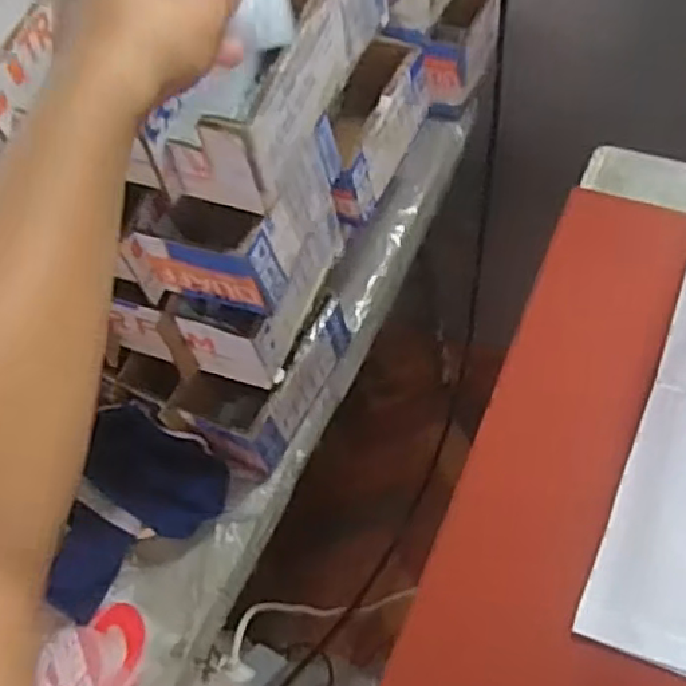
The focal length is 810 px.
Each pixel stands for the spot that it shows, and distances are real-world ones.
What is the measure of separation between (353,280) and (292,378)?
17.6 centimetres

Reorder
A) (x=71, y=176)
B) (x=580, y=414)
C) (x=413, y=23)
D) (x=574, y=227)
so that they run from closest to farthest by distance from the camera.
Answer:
(x=71, y=176) → (x=580, y=414) → (x=574, y=227) → (x=413, y=23)

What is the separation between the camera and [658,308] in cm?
59.8

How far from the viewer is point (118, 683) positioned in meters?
0.667

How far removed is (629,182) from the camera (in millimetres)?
693

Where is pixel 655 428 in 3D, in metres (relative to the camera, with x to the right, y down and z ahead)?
(0.225, 0.061, 0.555)

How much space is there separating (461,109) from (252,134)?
0.465 m

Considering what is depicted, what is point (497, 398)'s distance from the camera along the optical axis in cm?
58.2

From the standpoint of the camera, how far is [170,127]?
56.0cm

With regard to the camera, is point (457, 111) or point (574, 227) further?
point (457, 111)

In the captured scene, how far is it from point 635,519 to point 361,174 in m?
0.383

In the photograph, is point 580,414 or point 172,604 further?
point 172,604

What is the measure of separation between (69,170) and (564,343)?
0.367 meters

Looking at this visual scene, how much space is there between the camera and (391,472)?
1.775m

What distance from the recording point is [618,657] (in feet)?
1.576

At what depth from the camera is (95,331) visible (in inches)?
14.29

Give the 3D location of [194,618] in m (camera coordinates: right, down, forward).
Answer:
(-0.122, 0.234, 0.683)

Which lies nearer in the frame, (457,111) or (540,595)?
(540,595)

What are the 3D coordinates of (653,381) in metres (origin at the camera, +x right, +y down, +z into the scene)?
(0.229, 0.028, 0.571)

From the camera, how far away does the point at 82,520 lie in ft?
2.369

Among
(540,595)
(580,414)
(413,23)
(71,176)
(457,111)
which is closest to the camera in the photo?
(71,176)

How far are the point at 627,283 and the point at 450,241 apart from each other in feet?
2.060

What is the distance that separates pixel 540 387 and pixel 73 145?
0.351 m
